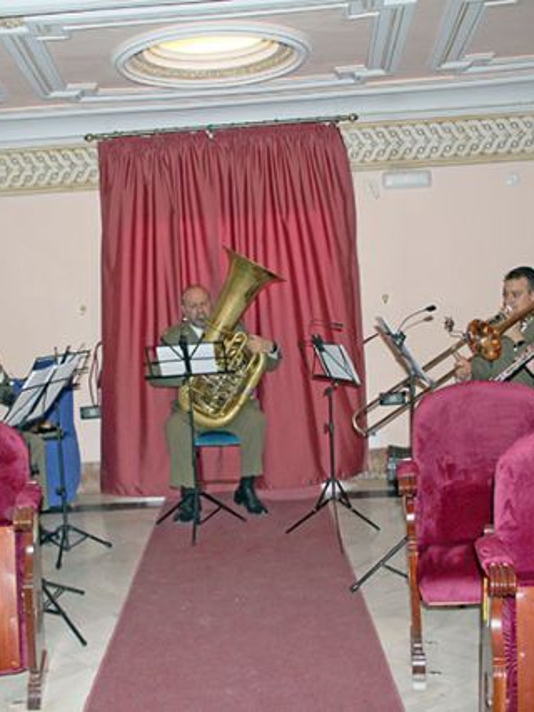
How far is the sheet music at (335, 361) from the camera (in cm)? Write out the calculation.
Edges: (316, 345), (359, 385)
True size ~ 31.0 cm
Apparent size = sqrt((359 - 316)**2 + (385 - 345)**2) = 59 px
Focal length ~ 910 px
Distance = focal length * true size / apparent size = 910 * 31.0 / 59 = 478.1 cm
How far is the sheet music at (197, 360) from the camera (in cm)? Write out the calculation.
Edges: (156, 362), (217, 359)
True size ~ 32.1 cm
Apparent size = sqrt((217 - 156)**2 + (362 - 359)**2) = 61 px
Distance = focal length * true size / apparent size = 910 * 32.1 / 61 = 478.9 cm
